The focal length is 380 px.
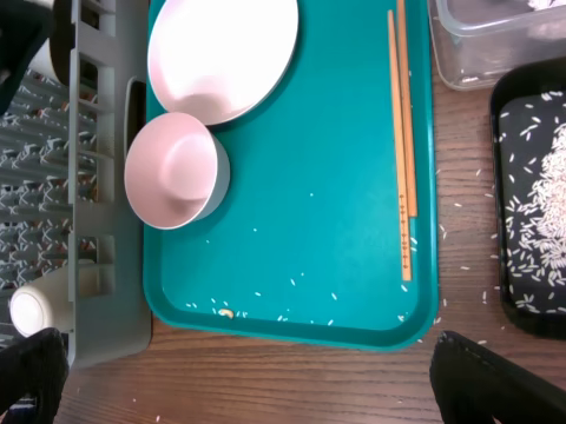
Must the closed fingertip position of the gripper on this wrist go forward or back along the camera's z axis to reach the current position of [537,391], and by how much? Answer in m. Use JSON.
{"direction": "back", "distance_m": 0.027}

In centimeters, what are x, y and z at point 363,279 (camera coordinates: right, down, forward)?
(7.1, 6.0, 34.9)

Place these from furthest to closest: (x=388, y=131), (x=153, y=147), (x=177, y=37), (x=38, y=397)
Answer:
(x=177, y=37)
(x=153, y=147)
(x=388, y=131)
(x=38, y=397)

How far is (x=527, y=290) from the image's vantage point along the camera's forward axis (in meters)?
0.30

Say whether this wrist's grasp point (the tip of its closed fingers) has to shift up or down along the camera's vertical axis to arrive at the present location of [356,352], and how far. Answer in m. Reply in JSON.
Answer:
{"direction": "down", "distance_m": 0.092}

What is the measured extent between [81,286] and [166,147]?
16.9 centimetres

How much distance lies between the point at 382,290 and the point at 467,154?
133 millimetres

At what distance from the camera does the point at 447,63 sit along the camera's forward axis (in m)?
0.33

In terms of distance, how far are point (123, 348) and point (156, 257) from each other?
4.09 inches

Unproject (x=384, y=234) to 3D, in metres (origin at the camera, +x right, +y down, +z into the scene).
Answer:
(0.088, 0.020, 0.344)

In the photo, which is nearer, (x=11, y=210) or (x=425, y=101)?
(x=425, y=101)

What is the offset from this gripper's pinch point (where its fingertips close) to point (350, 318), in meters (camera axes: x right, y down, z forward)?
(0.069, 0.061, 0.256)

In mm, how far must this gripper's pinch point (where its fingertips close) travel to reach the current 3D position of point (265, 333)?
285

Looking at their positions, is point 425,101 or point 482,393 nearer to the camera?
point 482,393

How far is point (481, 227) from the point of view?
1.049 ft

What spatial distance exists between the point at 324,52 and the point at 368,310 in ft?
0.81

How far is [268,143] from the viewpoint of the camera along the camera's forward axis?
0.39 metres

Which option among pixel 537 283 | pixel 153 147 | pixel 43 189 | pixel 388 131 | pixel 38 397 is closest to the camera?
pixel 38 397

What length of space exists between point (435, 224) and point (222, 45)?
28.8cm

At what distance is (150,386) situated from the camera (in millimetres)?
434

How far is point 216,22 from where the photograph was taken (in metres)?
0.42

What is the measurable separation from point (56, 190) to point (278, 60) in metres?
0.33

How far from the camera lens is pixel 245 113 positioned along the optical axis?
0.40m

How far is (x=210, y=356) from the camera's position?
1.334 ft

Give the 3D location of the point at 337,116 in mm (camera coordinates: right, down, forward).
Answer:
(50, -90, 366)

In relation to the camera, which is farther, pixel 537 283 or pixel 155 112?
pixel 155 112

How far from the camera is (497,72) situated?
1.029 ft
